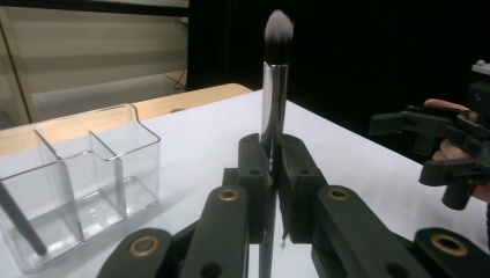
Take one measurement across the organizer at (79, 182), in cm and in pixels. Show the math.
Real size ≈ 11.2 cm
Edges: (44, 122), (104, 230)
Size in the image = √((104 - 44)² + (230 - 122)²) = 124 px
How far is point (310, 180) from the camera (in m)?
0.075
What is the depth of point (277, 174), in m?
0.092
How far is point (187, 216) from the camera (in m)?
0.282
